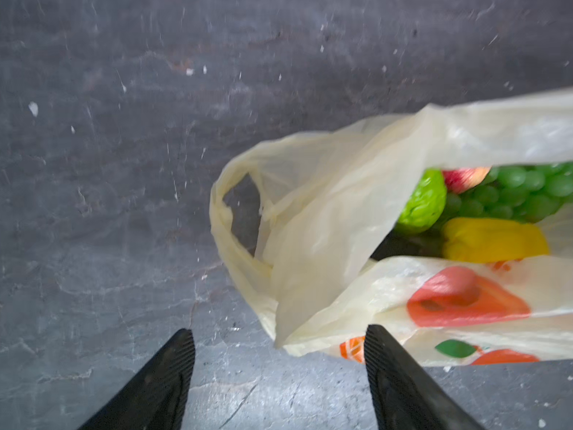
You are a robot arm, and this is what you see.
Tell me how far it is between pixel [480, 296] and pixel [203, 344]. Report lengths in m. Number only.
0.197

Quick one: depth of pixel [480, 296], in m? Number only.
0.151

Does the gap between the lens and pixel [96, 339] exceed 0.3 m? Write 1 for yes and 0 for no.
0

Estimate the distance from the camera to pixel [242, 391]. Report lengths in m. Number only.
0.203

Quick one: depth of pixel [491, 229], in m? Number only.
0.190

Could you estimate how far pixel [569, 296] is from the camera, in m? Number only.
0.131

Estimate depth: pixel [76, 56]. Report lengths in m. Number only.
0.207

